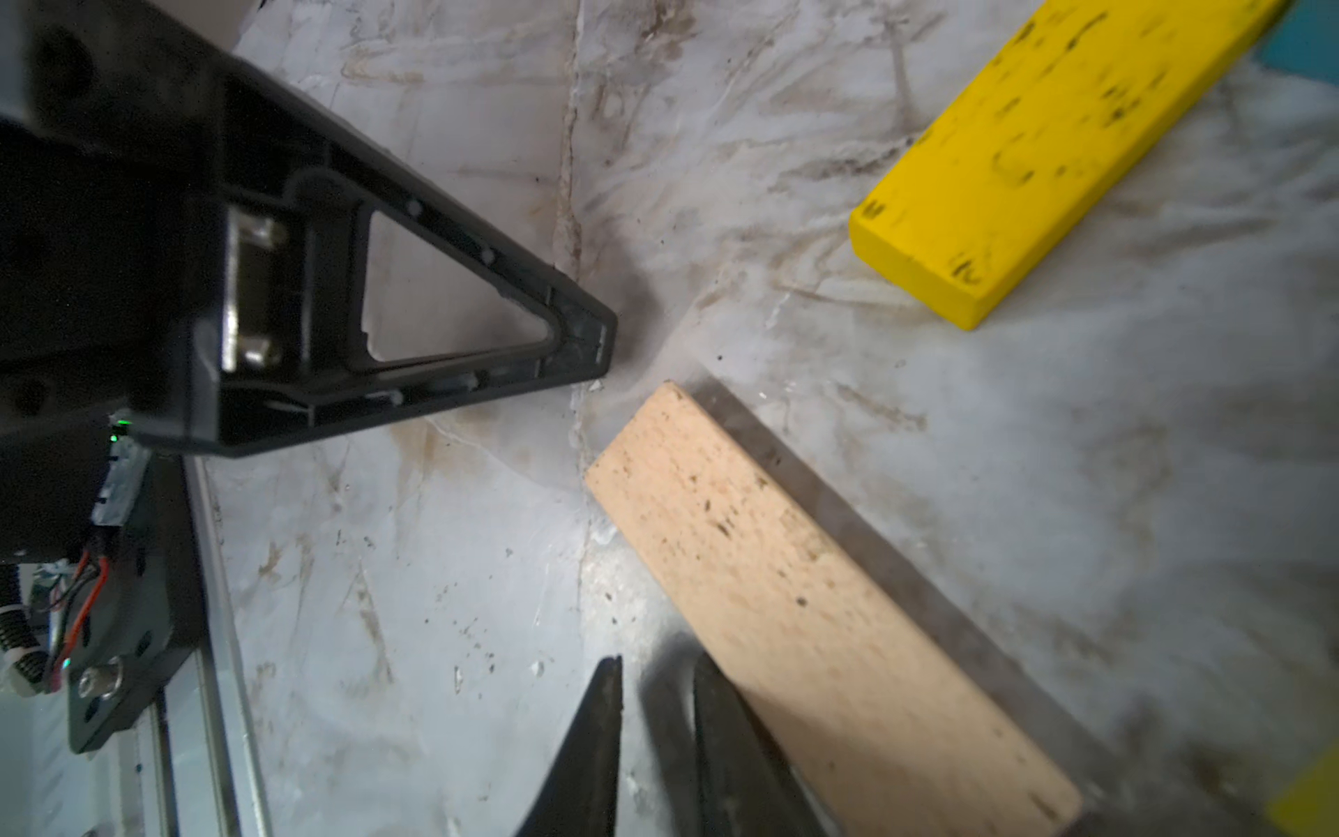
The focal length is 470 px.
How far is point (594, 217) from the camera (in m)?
0.14
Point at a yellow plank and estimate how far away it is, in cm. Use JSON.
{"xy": [1104, 68], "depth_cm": 8.1}
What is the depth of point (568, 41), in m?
0.17
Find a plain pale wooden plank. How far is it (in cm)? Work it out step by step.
Pixel: (913, 757)
Endpoints: (756, 712), (880, 590)
Apparent size = √((880 - 756)² + (712 - 590)²) = 174 px
Physical size ≈ 2.8 cm
Distance = focal length · physical size / apparent size = 470 · 2.8 / 174 = 7.6 cm
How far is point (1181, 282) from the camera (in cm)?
8.1
